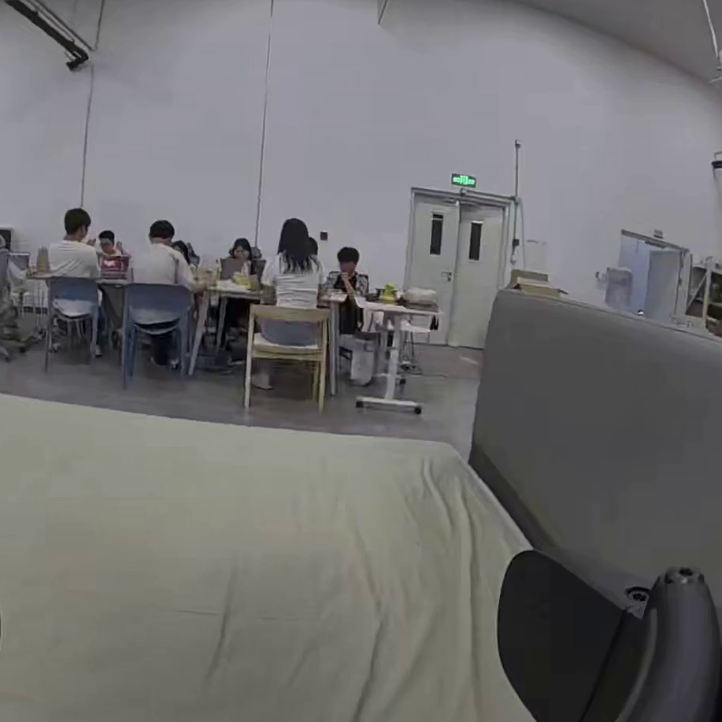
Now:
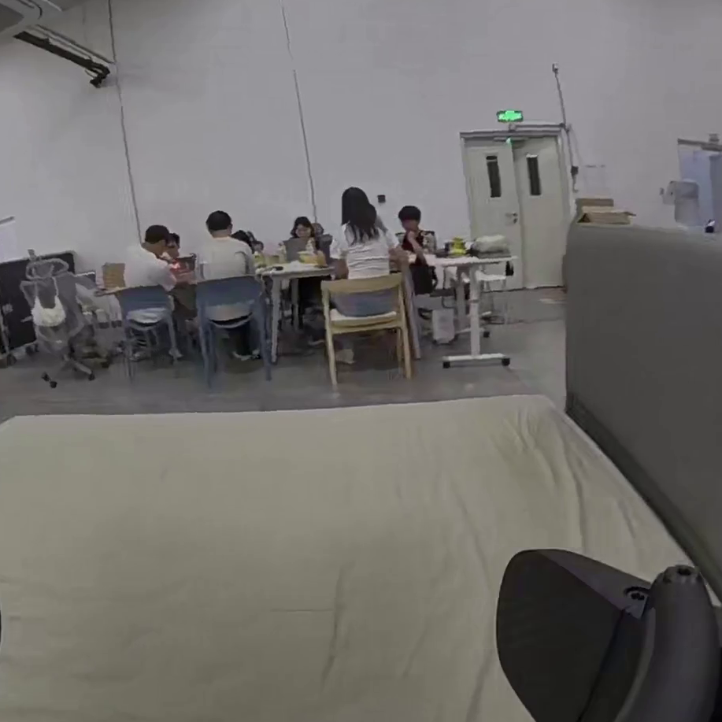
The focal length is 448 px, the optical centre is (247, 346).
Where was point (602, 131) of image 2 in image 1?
[550, 211]
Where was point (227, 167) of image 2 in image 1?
[179, 176]
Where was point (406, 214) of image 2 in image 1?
[345, 255]
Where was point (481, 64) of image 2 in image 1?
[447, 126]
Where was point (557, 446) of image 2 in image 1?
[457, 491]
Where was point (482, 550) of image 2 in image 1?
[373, 578]
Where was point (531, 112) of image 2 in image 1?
[485, 181]
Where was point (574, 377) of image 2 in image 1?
[480, 433]
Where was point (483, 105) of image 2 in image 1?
[439, 166]
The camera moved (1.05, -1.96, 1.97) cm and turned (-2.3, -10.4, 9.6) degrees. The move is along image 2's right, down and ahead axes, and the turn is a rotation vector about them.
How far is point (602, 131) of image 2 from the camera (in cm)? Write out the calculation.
Match in image 1: (550, 211)
Lens distortion: too large to triangulate
Depth by eye: about 450.2 cm
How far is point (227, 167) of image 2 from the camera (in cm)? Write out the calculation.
Match in image 1: (179, 176)
Lens distortion: too large to triangulate
Depth by eye: about 591.4 cm
